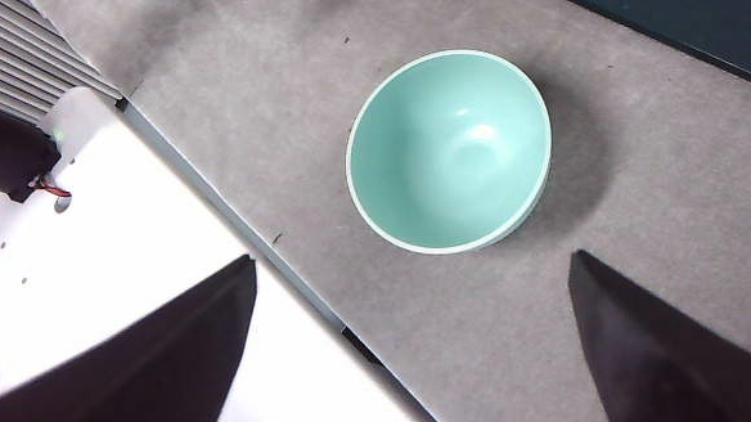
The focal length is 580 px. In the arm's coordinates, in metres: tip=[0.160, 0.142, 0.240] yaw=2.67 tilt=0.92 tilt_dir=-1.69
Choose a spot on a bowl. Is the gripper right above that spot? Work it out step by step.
Bowl: at (450, 151)
Going straight down, the gripper lands at: (584, 367)
Error right in the picture ≈ -0.065 m
Error up in the picture ≈ 0.131 m
Picture right, in the arm's axes = (cos(yaw), sin(yaw)) = (cos(2.67), sin(2.67)) = (-0.891, 0.454)
Picture up, in the arm's axes = (-sin(yaw), cos(yaw)) = (-0.454, -0.891)
Move = error right × picture right + error up × picture up = -0.065 × (-0.891, 0.454) + 0.131 × (-0.454, -0.891) = (-0.002, -0.146) m
Target = tip + move = (0.160, 0.142) + (-0.002, -0.146) = (0.158, -0.004) m
Length of the move = √((-0.002)² + (-0.146)²) = 0.146 m
Lined up (within 0.02 m)? 0.146 ≥ 0.02, so no
